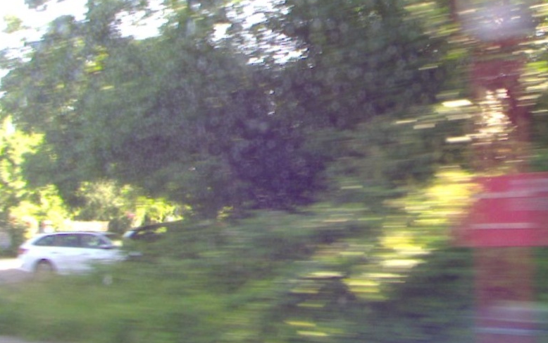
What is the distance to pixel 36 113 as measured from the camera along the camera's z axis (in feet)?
73.1

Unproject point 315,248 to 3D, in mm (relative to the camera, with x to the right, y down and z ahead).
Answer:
(593, 1031, 9497)

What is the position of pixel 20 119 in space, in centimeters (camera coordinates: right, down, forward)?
(-790, -150, 2255)

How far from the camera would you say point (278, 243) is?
391 inches

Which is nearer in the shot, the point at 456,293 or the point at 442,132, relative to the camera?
the point at 456,293

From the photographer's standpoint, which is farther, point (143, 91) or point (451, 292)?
point (143, 91)

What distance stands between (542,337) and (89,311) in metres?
8.26

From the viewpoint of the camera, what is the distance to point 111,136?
1804 centimetres

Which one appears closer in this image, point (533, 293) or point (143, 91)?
point (533, 293)

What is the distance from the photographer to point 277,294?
8713 mm

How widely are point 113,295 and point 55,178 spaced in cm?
1062

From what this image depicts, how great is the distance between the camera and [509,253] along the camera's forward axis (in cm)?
403

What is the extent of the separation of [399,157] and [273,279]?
3.23m

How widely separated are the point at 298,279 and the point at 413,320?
57.4 inches

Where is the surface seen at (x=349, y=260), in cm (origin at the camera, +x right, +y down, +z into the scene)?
(96, 108, 865)

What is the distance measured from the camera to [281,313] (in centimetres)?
828

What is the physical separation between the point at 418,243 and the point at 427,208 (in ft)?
3.58

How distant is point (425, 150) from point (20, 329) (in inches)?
272

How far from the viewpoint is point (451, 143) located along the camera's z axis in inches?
437

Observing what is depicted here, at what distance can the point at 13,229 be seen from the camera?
119 feet

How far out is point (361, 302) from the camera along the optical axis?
8.21 m

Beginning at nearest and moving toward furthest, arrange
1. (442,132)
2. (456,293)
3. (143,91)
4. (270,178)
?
1. (456,293)
2. (442,132)
3. (143,91)
4. (270,178)

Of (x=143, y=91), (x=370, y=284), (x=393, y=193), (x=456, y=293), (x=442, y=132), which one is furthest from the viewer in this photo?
(x=143, y=91)
